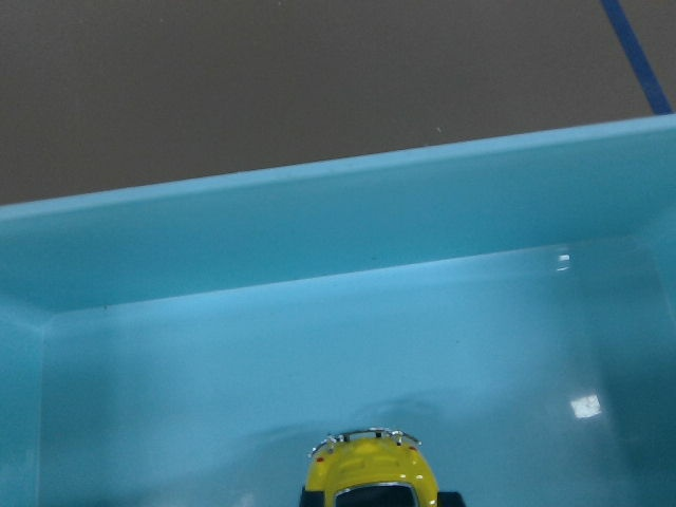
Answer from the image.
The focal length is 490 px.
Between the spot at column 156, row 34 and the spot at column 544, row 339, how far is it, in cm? It comes to 26.2 centimetres.
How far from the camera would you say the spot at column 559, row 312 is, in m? It's 0.219 metres away.
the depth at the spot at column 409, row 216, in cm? Depth: 18.0 centimetres.
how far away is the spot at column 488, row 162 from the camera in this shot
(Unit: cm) About 14.9 centimetres.
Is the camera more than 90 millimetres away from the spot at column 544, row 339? Yes
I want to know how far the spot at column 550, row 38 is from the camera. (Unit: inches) The spot at column 550, row 38 sits about 10.4 inches away.
